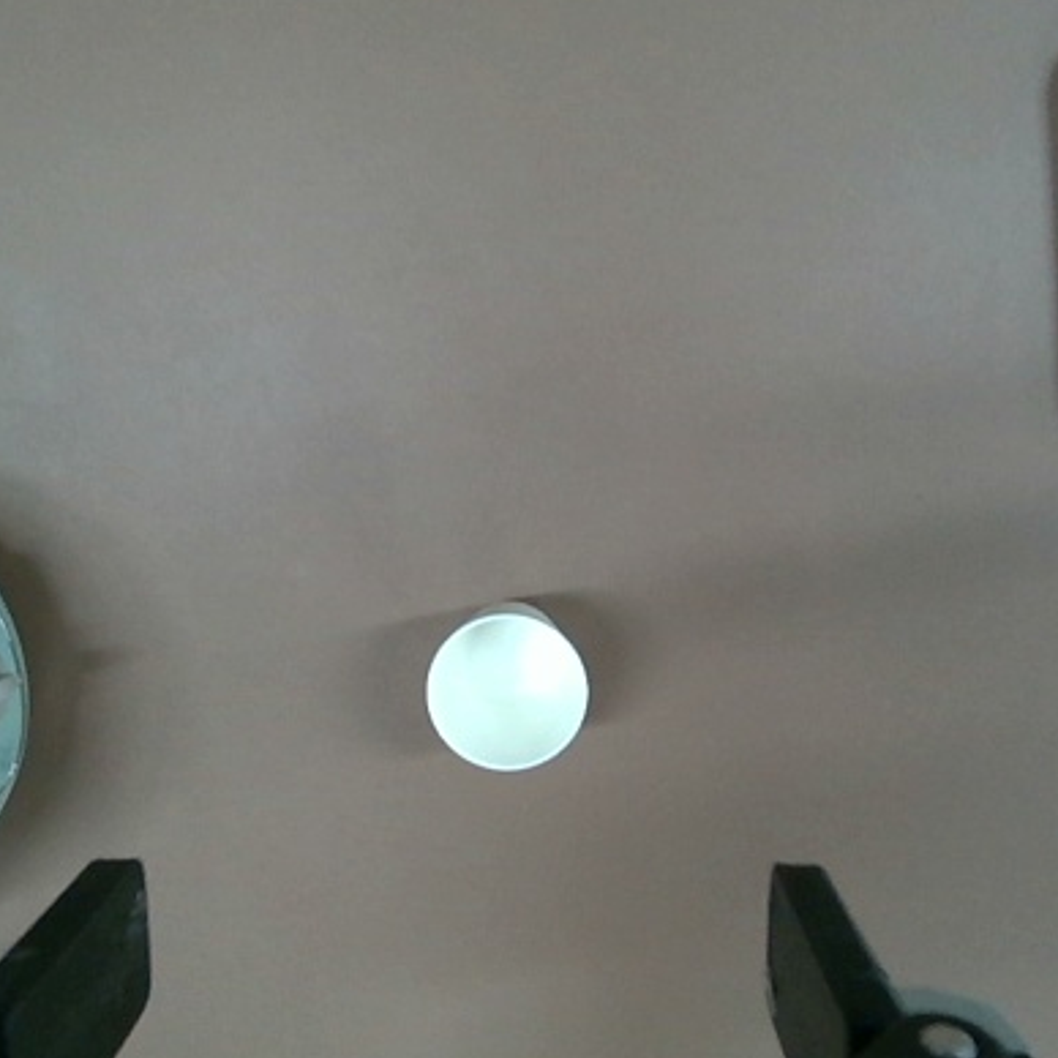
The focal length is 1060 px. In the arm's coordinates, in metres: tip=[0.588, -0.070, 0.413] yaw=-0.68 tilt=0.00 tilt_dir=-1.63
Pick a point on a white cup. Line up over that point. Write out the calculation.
White cup: pixel (505, 688)
Going straight down, the gripper lands at: (504, 565)
Gap right in the picture ≈ 0.001 m
Gap up in the picture ≈ -0.052 m
Picture right, in the arm's axes = (cos(yaw), sin(yaw)) = (cos(-0.68), sin(-0.68)) = (0.778, -0.629)
Picture up, in the arm's axes = (-sin(yaw), cos(yaw)) = (0.629, 0.778)
Move = gap right · picture right + gap up · picture up = 0.001 · (0.778, -0.629) + (-0.052) · (0.629, 0.778) = (-0.032, -0.041) m
Goal = tip + move = (0.588, -0.070) + (-0.032, -0.041) = (0.556, -0.111) m
Distance to move = √((-0.032)² + (-0.041)²) = 0.052 m
Lined up to begin with (within 0.02 m)? 0.052 ≥ 0.02, so no
